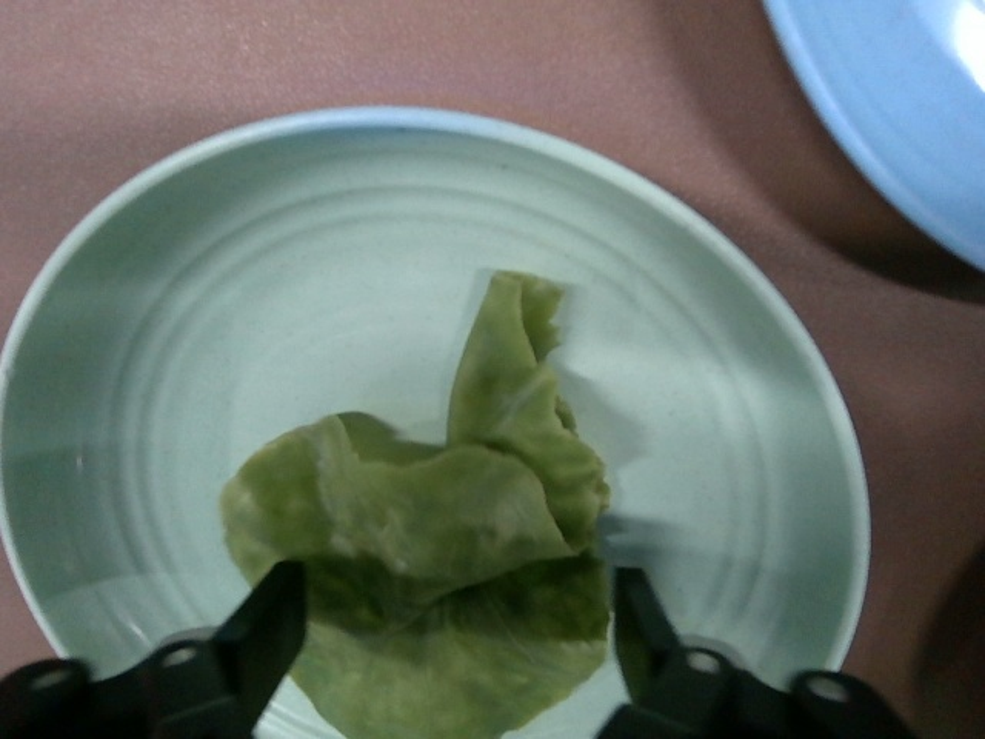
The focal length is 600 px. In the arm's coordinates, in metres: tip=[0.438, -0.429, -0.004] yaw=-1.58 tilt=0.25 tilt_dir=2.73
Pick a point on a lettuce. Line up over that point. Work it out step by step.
Lettuce: at (448, 571)
Spot straight below the gripper: (459, 601)
Offset right in the image ≈ 0.003 m
Offset up in the image ≈ 0.029 m
Image right, in the arm's axes = (cos(yaw), sin(yaw)) = (cos(-1.58), sin(-1.58)) = (-0.009, -1.000)
Image up, in the arm's axes = (-sin(yaw), cos(yaw)) = (1.000, -0.009)
Move = offset right · image right + offset up · image up = 0.003 · (-0.009, -1.000) + 0.029 · (1.000, -0.009) = (0.029, -0.003) m
Goal = tip + move = (0.438, -0.429) + (0.029, -0.003) = (0.467, -0.432) m
Distance to move = √(0.029² + (-0.003)²) = 0.029 m
Lined up before the move (within 0.02 m)? 0.029 ≥ 0.02, so no
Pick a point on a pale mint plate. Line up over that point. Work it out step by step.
Pale mint plate: at (186, 308)
Spot straight below the gripper: (459, 601)
Offset right in the image ≈ -0.056 m
Offset up in the image ≈ 0.085 m
Image right, in the arm's axes = (cos(yaw), sin(yaw)) = (cos(-1.58), sin(-1.58)) = (-0.009, -1.000)
Image up, in the arm's axes = (-sin(yaw), cos(yaw)) = (1.000, -0.009)
Move = offset right · image right + offset up · image up = -0.056 · (-0.009, -1.000) + 0.085 · (1.000, -0.009) = (0.086, 0.055) m
Goal = tip + move = (0.438, -0.429) + (0.086, 0.055) = (0.524, -0.374) m
Distance to move = √(0.086² + 0.055²) = 0.102 m
Lined up before the move (within 0.02 m)? 0.102 ≥ 0.02, so no
